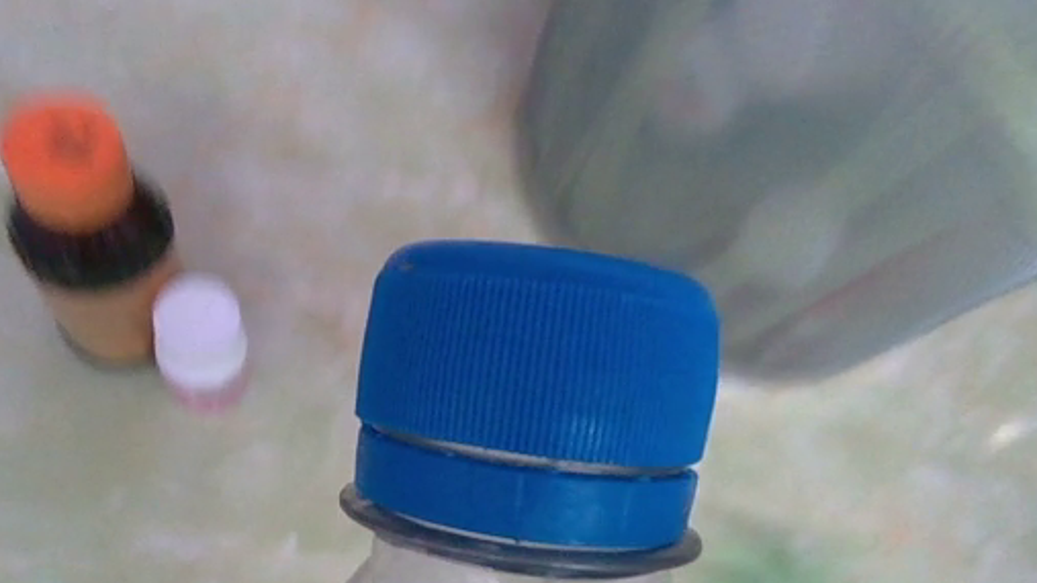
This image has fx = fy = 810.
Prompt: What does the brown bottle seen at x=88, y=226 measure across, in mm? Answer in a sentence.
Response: The brown bottle seen at x=88, y=226 measures 41 millimetres across.

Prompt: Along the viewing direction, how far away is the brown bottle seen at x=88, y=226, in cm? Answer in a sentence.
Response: The brown bottle seen at x=88, y=226 lies at roughly 21.0 centimetres from the camera.

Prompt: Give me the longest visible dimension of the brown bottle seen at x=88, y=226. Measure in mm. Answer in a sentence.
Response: The physical length of the brown bottle seen at x=88, y=226 comes to roughly 80 millimetres.

